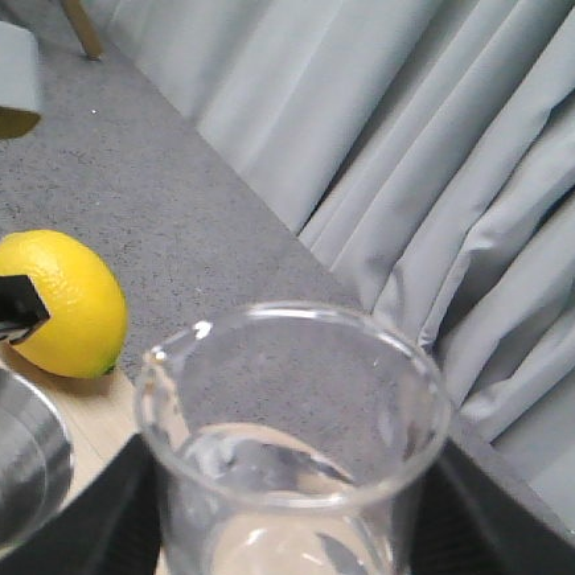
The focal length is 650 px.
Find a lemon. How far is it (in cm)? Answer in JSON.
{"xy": [79, 343], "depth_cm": 32.4}
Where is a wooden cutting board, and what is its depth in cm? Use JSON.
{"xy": [97, 406], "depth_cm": 35.4}
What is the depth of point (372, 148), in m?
0.64
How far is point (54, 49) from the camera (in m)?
0.70
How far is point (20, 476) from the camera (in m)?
0.14
